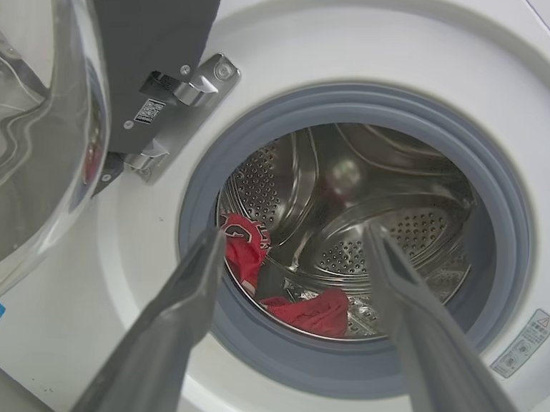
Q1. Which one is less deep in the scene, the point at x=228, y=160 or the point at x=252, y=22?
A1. The point at x=252, y=22, I think.

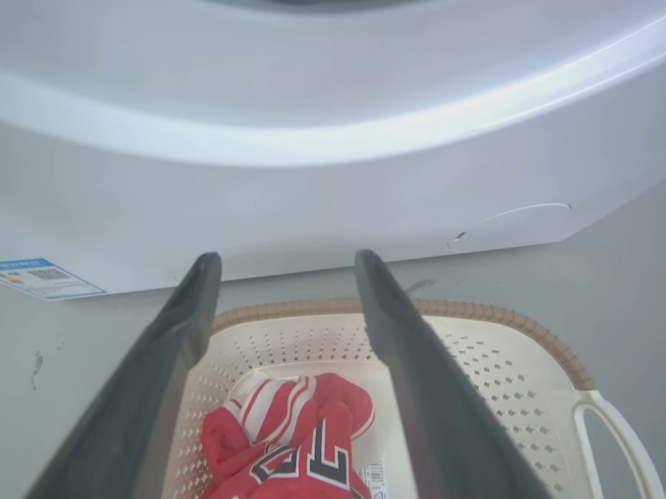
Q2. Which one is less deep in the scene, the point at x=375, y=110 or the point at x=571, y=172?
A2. The point at x=375, y=110, I think.

